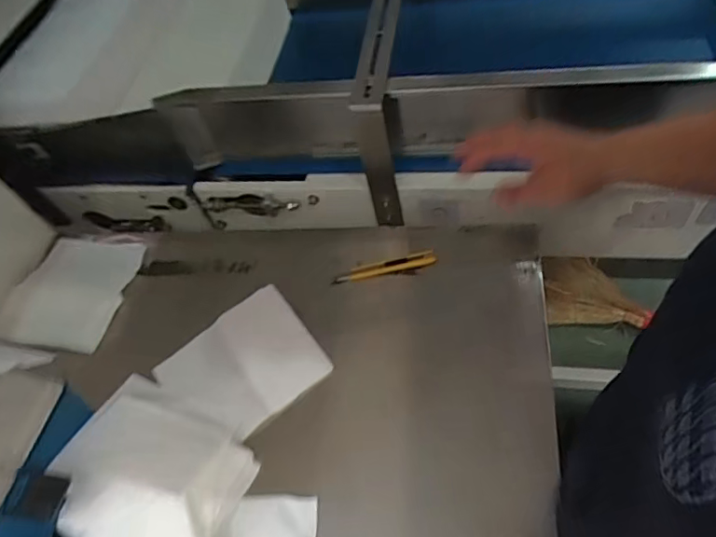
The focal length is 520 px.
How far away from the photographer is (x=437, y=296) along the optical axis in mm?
655

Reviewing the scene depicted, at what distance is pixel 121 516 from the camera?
0.522m

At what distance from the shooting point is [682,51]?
780mm

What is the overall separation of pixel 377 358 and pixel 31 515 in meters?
0.369

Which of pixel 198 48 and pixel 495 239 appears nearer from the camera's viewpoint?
pixel 495 239

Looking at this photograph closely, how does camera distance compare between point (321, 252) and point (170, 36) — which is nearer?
point (321, 252)

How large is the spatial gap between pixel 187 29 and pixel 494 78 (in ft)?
2.451

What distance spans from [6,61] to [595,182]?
42.20 inches

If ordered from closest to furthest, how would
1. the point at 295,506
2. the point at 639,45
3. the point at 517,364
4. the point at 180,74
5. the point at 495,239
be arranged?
the point at 295,506 < the point at 517,364 < the point at 495,239 < the point at 639,45 < the point at 180,74

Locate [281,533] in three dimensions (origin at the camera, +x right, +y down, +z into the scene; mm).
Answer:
(-74, 259, 515)

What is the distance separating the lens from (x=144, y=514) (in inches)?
20.29

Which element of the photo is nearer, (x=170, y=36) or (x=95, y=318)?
(x=95, y=318)

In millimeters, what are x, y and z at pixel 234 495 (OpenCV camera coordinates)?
(-124, 230, 538)

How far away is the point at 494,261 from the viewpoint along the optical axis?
25.91 inches

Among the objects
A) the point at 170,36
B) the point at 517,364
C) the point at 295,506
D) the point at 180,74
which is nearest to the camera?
the point at 295,506

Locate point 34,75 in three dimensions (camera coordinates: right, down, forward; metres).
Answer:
(-0.643, -0.386, 1.080)

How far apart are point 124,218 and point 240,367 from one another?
1.364ft

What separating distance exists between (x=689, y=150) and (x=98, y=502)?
637 mm

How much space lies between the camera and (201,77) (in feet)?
4.404

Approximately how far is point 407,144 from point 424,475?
0.423 meters

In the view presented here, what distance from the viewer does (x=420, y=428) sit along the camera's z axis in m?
0.563

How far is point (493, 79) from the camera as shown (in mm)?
594

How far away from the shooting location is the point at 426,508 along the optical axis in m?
0.533
